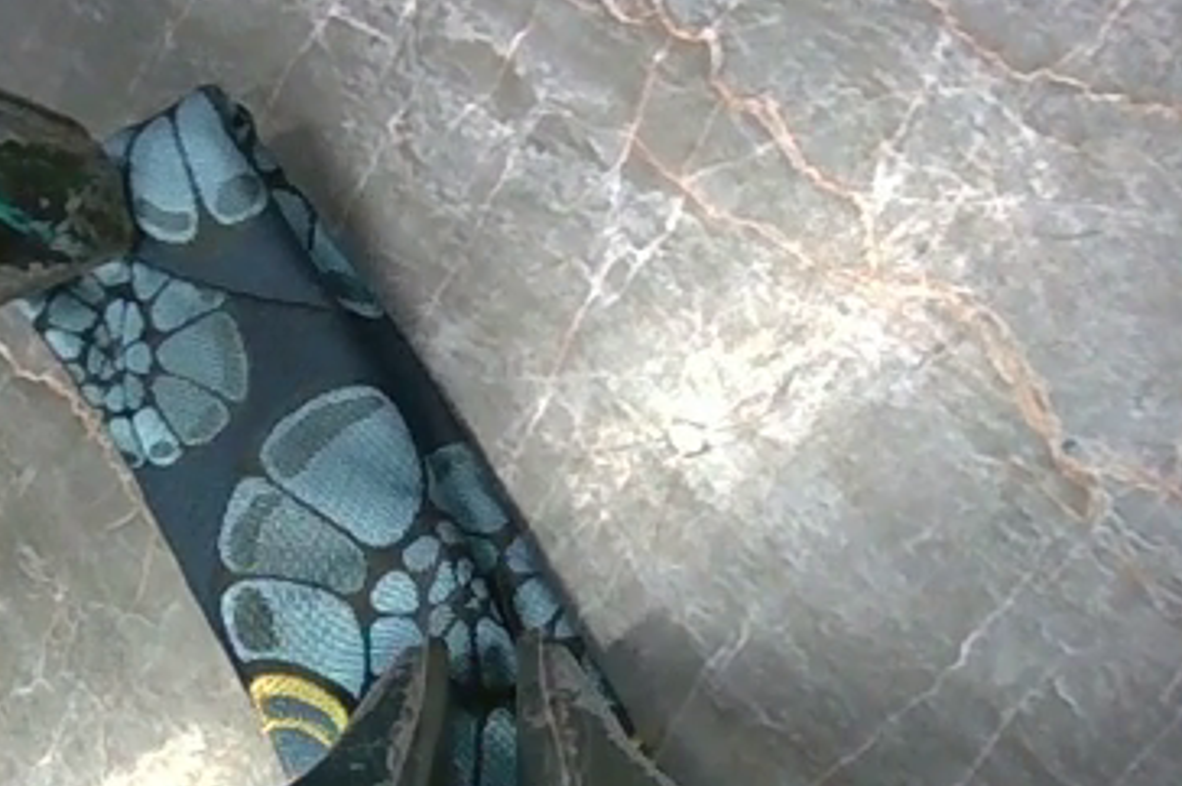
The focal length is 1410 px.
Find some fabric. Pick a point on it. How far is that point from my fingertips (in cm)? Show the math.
Where the fingertips would meet: at (481, 673), depth ≈ 15.0 cm
Fabric: at (336, 518), depth ≈ 16.0 cm
Ahead = object depth - fingertip depth = 16.0 - 15.0 = 1.0 cm
Right of the fingertips ≈ -1.7 cm
Down from the fingertips ≈ -1.6 cm
Straight-line distance = √(ahead² + right² + down²) = √(1.0² + (-1.7)² + (-1.6)²) = 2.5 cm
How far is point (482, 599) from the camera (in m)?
0.157
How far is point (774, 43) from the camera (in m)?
0.148
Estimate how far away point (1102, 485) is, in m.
0.136
